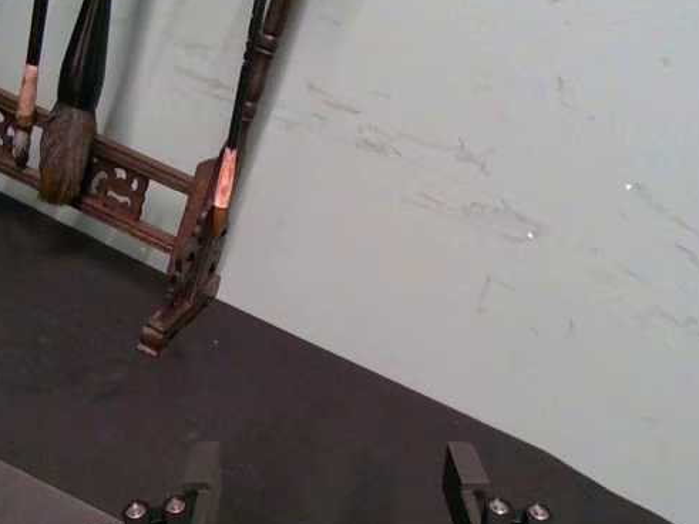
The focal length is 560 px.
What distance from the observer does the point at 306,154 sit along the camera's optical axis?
395mm

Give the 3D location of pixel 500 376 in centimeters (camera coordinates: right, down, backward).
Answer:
(10.9, 8.4, -41.4)

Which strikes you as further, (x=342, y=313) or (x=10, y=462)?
(x=342, y=313)

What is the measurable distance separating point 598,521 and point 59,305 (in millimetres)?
391

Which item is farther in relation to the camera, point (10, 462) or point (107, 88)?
point (107, 88)

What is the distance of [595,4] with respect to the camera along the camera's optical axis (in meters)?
0.33

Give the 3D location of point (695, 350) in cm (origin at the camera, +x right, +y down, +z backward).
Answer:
(22.4, 5.8, -37.8)

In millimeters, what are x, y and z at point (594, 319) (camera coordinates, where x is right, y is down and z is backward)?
(163, 39, -386)

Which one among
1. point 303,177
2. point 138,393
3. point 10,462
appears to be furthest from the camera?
point 303,177

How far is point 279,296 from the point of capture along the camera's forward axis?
43.4 centimetres

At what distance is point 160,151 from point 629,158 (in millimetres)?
319

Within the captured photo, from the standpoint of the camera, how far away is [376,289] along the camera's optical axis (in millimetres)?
414

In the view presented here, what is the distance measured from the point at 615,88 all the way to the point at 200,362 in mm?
306

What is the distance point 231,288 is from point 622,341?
28.4 cm

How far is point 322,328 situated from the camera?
434 millimetres

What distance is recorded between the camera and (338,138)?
0.39 metres

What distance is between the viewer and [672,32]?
32.6 cm

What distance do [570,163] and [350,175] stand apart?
0.457 feet

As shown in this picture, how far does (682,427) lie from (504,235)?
0.18 m

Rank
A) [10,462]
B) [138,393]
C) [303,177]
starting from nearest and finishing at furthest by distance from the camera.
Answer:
[10,462] < [138,393] < [303,177]

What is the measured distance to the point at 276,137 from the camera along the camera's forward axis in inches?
15.57

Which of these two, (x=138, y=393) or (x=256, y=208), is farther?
(x=256, y=208)

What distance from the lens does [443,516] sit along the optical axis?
13.02 inches
